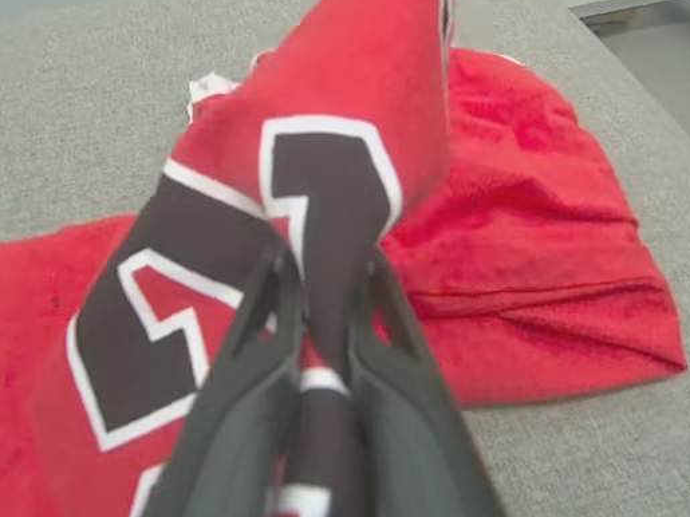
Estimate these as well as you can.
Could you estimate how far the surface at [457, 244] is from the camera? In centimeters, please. 21.5 cm
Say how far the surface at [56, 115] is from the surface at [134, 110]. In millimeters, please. 36 mm
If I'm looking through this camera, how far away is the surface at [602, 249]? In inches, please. 8.8 in
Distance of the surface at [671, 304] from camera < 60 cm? Yes
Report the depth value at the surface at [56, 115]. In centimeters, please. 29.7 cm
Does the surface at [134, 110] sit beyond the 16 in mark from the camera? No
